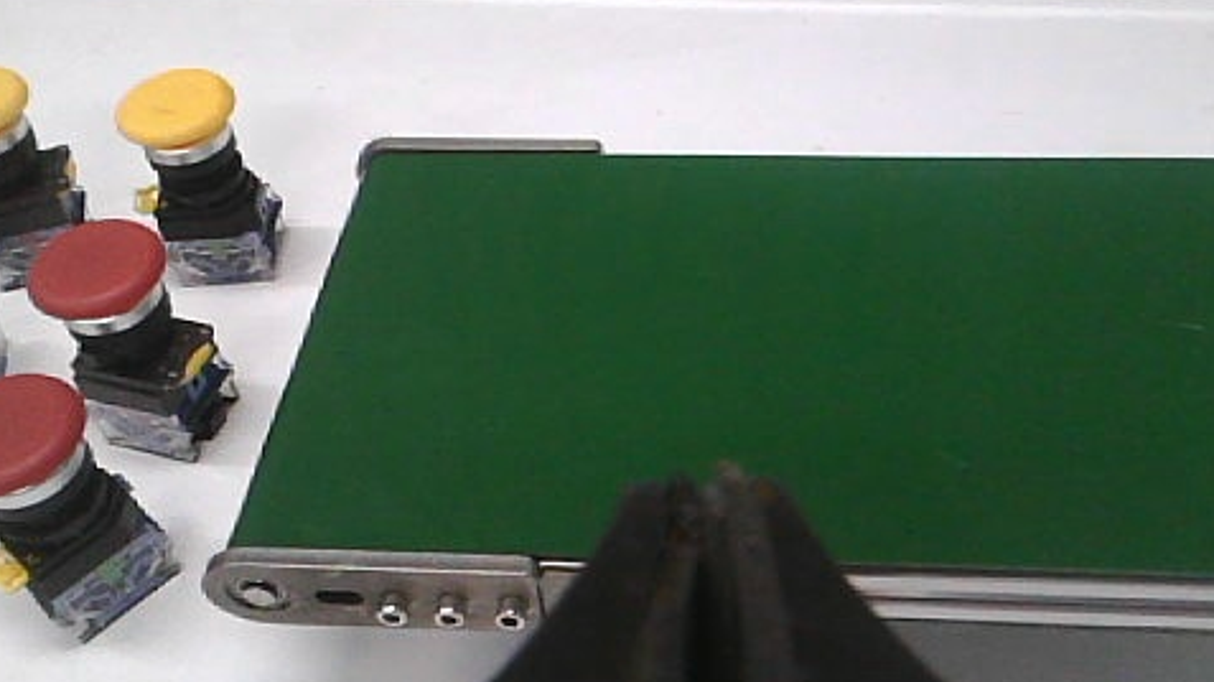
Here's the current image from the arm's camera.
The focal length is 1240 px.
**In a left-to-right scan of the image, is the yellow button at (174,110) met before or after the midpoint?**
before

**Swinging the camera to the right, is the red button at (11,433) lost from view earlier or later than the middle of the current shot?**
earlier

